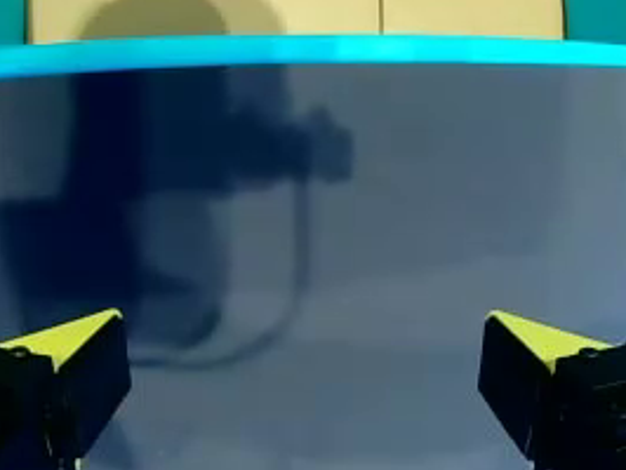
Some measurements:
Checking the surface at [114, 165] against the surface at [504, 172], the one with less depth is the surface at [114, 165].
Looking through the camera, the surface at [403, 109] is about 30 centimeters away.
The surface at [365, 177] has a depth from the camera of 31 centimeters.
The z-distance from the camera to the surface at [201, 299] is 32 centimeters.
From the lens, the surface at [314, 207] is about 31 centimeters away.
